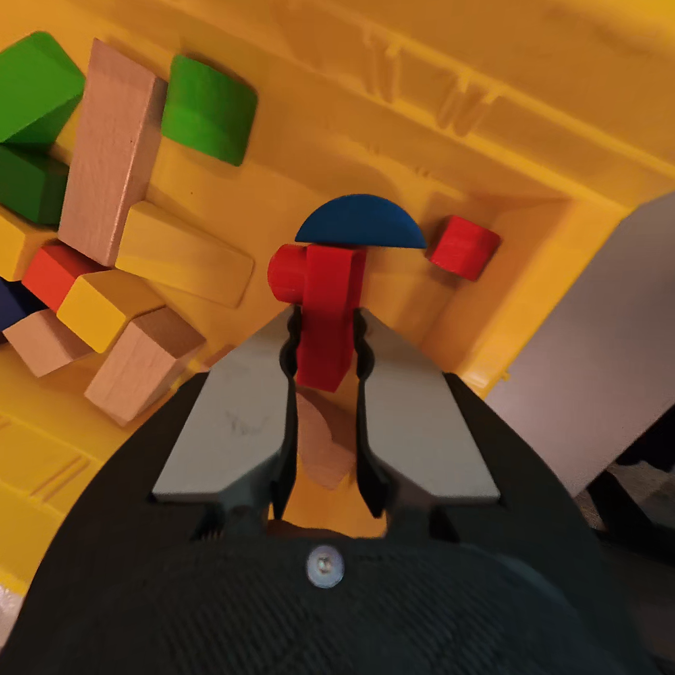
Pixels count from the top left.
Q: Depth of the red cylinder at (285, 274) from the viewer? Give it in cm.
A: Around 14.0 cm.
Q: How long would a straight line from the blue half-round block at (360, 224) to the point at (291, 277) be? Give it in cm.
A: Around 3.7 cm.
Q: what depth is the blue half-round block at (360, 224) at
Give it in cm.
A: Around 12.5 cm.
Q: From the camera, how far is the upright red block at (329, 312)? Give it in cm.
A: Around 13.5 cm.
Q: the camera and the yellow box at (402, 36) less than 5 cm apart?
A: Nope.
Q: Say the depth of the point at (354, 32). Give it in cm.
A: Around 7.3 cm.
